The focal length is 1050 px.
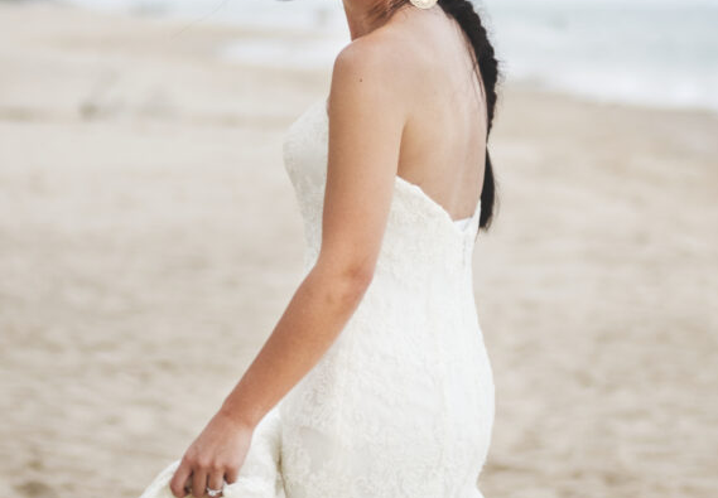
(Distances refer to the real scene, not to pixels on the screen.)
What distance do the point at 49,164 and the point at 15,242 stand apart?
301 centimetres

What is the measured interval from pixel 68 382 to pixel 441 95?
4263 mm

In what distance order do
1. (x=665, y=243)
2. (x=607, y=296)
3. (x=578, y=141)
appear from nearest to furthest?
(x=607, y=296)
(x=665, y=243)
(x=578, y=141)

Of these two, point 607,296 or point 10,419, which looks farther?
point 607,296

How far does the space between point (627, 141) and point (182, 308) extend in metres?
11.2

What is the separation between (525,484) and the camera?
4.62 metres

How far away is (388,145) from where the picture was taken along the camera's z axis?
5.42 ft

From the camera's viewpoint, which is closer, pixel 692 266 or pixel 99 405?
pixel 99 405

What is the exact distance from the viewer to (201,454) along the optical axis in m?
1.77

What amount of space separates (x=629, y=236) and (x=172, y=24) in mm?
47305

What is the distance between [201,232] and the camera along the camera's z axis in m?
8.91

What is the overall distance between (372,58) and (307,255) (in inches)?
18.4

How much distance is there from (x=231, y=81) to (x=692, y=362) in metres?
16.2

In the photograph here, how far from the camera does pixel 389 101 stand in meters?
1.66

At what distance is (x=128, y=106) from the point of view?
15951mm

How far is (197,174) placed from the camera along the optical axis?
1107 centimetres

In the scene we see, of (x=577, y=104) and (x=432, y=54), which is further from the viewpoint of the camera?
(x=577, y=104)

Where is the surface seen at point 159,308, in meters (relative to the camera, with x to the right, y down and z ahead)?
(-1.30, 0.38, 6.91)

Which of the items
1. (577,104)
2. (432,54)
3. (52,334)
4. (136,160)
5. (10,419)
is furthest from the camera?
(577,104)

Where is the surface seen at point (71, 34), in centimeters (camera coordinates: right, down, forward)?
(-1016, -757, 3683)

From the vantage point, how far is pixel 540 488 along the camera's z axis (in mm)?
4581

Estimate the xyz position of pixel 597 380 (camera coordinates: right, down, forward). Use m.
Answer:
(1.35, 0.74, 6.03)

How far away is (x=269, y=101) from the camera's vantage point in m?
18.4
